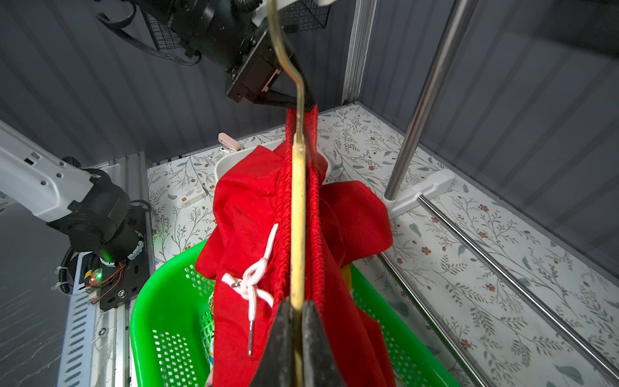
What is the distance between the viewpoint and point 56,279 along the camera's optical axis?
1.261 ft

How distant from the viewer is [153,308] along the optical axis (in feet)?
0.901

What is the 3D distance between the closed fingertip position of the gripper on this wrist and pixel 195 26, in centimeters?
20.4

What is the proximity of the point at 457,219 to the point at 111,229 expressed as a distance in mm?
640

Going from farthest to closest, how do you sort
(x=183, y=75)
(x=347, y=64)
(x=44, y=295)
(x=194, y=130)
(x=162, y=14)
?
1. (x=347, y=64)
2. (x=194, y=130)
3. (x=183, y=75)
4. (x=44, y=295)
5. (x=162, y=14)

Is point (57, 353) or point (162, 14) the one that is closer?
point (162, 14)

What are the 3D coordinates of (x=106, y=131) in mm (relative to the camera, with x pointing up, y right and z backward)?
(139, -490, -547)

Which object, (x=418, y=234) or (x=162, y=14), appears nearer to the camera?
(x=162, y=14)

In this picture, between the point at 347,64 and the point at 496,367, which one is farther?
the point at 347,64

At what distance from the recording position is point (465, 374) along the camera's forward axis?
294 mm

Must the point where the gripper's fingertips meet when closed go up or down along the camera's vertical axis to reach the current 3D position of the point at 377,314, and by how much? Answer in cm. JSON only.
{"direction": "down", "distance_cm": 9.1}

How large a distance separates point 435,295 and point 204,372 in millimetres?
369

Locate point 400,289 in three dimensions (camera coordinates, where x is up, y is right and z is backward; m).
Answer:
(-0.157, 0.172, -0.368)

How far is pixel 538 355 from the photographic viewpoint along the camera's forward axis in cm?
30.9

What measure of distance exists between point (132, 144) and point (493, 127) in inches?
35.55

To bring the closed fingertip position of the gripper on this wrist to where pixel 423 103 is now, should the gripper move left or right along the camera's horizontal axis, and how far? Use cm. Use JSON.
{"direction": "right", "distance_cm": 16.7}

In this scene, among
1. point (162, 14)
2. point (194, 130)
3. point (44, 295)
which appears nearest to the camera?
point (162, 14)

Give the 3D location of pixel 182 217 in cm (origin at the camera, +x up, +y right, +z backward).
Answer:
(-5.5, -25.5, -47.1)

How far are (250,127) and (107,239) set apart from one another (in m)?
0.493

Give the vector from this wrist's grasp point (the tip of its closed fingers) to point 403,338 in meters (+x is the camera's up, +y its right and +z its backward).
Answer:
(-0.105, 0.116, -0.149)

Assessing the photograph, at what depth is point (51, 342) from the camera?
0.323m

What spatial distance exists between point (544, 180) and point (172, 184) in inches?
32.27

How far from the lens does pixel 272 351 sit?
0.201 ft

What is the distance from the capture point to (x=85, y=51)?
1.470 ft

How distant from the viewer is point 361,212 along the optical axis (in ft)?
0.891

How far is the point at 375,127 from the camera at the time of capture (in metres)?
0.696

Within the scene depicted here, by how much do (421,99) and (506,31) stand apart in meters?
0.322
